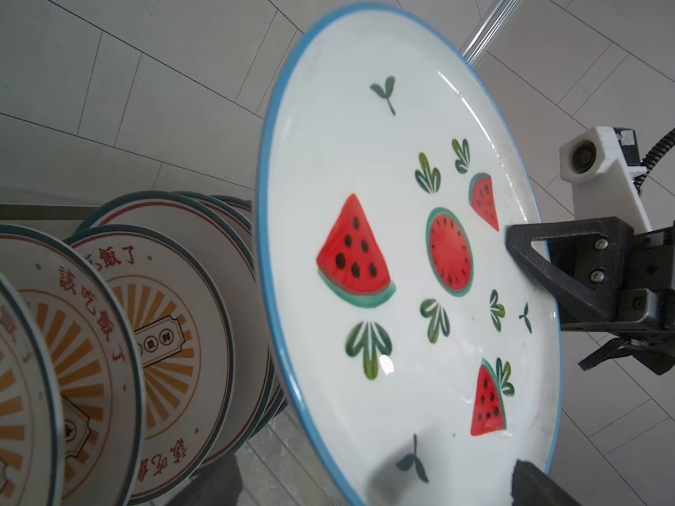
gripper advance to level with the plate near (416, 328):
4.4 centimetres
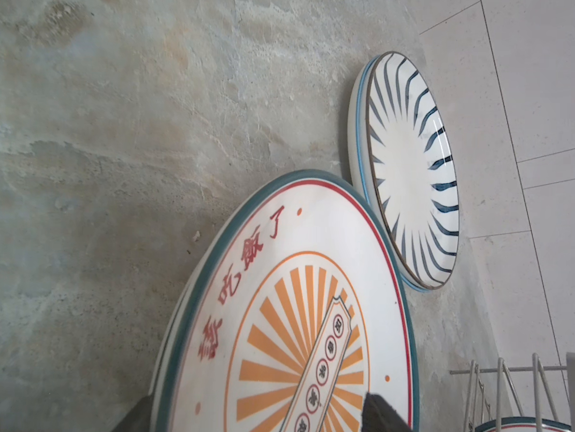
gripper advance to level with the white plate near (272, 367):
4.6 centimetres
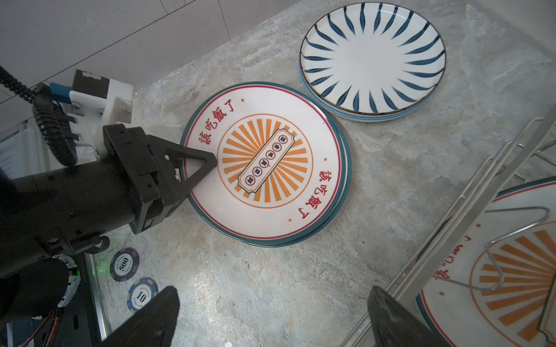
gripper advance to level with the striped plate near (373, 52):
29.6 centimetres
